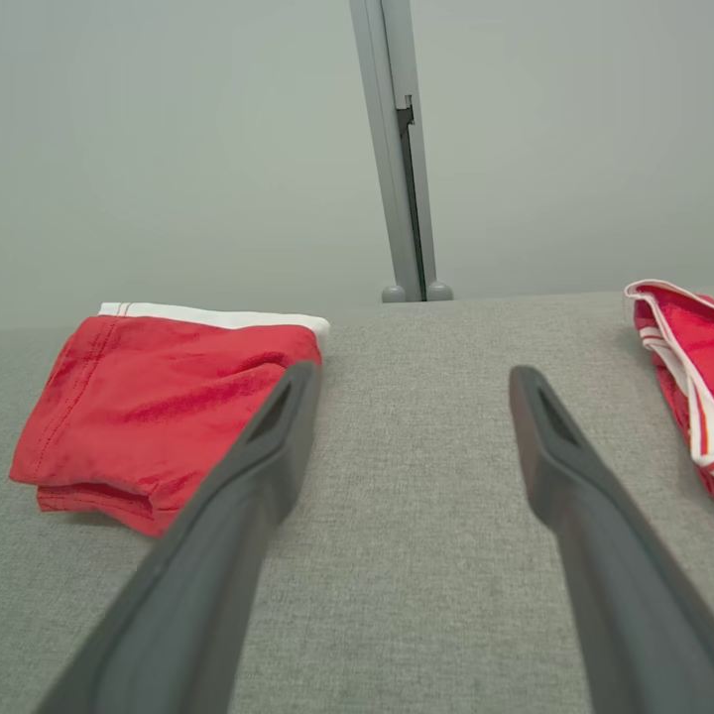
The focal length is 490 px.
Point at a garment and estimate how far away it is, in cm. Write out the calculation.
Location: (169, 370)
Opposite edges: (46, 510), (228, 312)
Size in the image = √((228 - 46)² + (510 - 312)²) = 269 px
Real size ≈ 15.1 cm
Depth = focal length · real size / size in the image = 490 · 15.1 / 269 = 27.5 cm
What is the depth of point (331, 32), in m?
0.570
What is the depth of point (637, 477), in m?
0.244
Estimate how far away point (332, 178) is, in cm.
66.8
